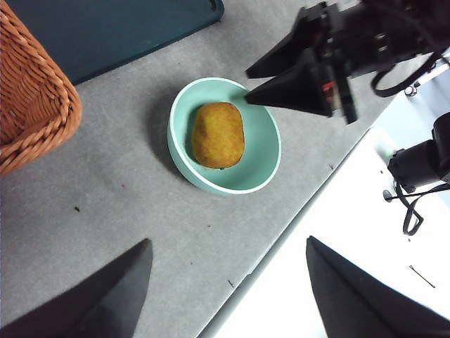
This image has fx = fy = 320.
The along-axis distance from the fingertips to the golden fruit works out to 203mm.
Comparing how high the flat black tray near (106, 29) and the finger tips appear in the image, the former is higher.
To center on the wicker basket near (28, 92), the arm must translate left.
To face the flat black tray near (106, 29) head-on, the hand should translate 131mm to the left and 91mm up.
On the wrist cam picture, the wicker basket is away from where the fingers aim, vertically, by 39mm up.
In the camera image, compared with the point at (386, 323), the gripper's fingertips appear higher.
